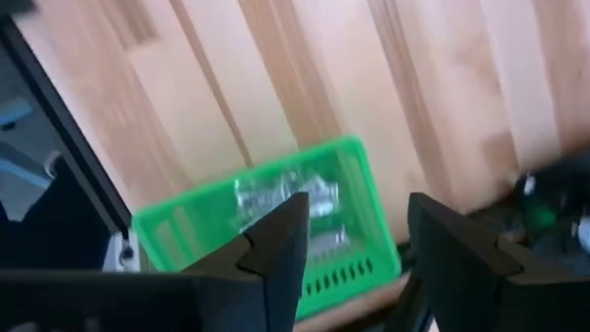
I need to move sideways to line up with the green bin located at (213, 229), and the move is 10 cm left.
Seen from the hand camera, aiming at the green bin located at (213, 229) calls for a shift down.
